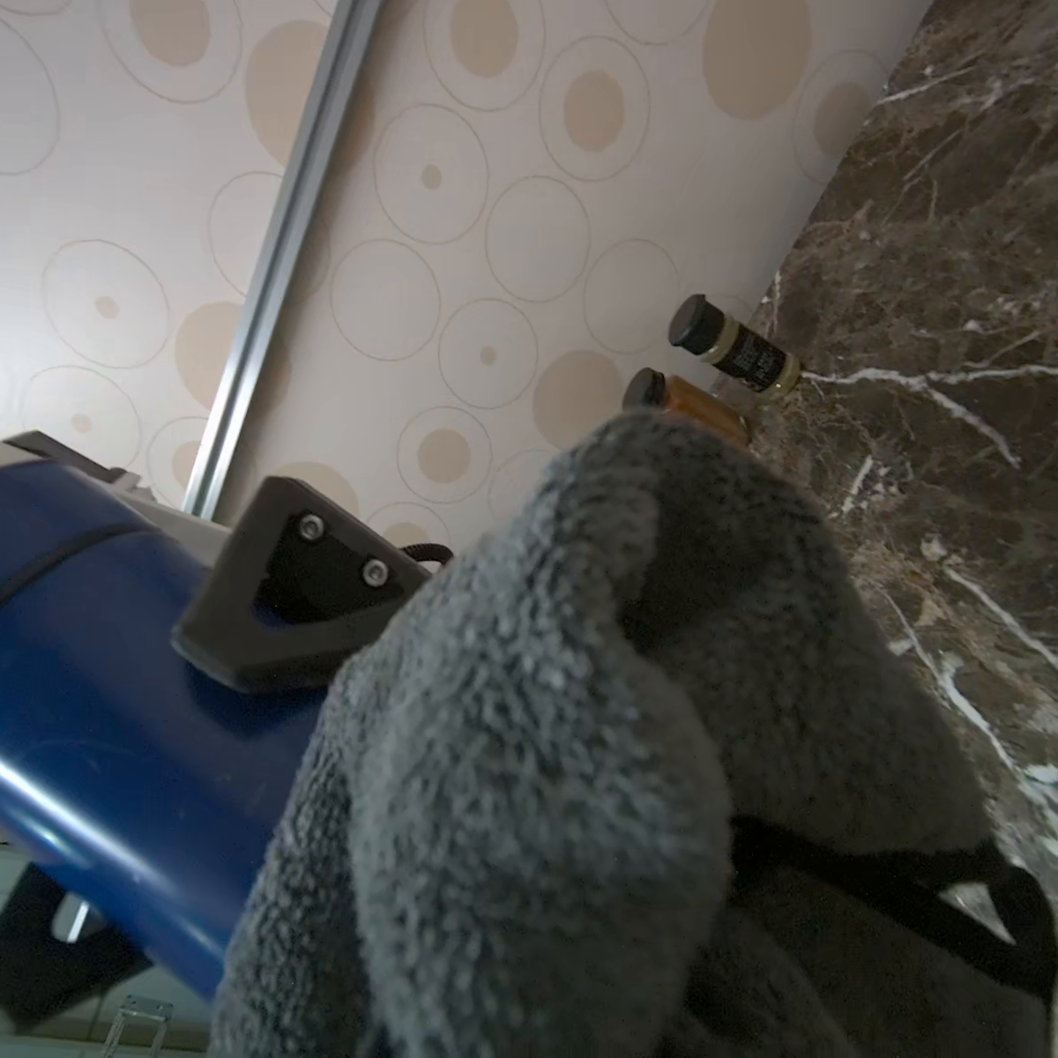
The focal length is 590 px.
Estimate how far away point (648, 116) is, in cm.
54.4
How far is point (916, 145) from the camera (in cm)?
45.3
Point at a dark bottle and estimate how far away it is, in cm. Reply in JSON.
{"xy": [706, 332], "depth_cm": 46.2}
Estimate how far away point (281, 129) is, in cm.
50.4
